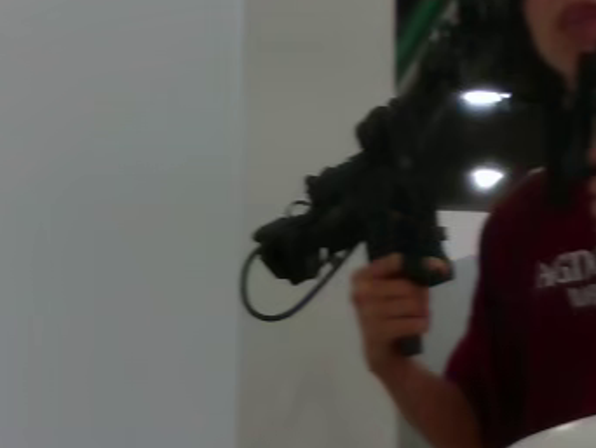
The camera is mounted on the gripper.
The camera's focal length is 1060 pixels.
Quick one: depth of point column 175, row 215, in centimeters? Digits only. 78.2
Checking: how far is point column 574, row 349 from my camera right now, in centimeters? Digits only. 106.5
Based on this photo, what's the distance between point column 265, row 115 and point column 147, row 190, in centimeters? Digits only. 119.9
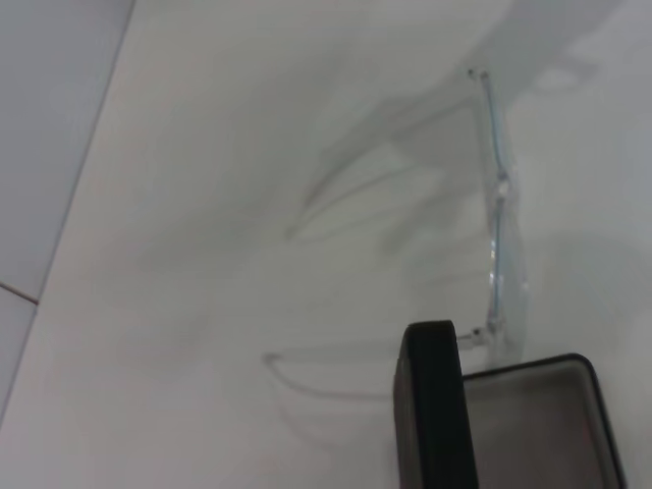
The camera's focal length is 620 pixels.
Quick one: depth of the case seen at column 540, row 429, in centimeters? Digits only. 25.8
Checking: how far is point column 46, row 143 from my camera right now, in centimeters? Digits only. 50.2
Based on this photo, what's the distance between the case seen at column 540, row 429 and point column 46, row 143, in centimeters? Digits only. 42.5
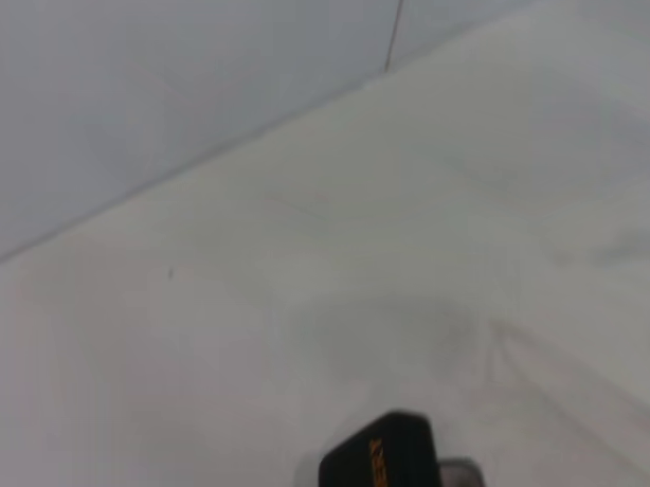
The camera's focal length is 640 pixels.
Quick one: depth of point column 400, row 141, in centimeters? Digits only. 48.8
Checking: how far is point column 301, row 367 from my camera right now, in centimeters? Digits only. 35.8
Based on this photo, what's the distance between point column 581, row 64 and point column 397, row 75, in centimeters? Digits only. 17.3
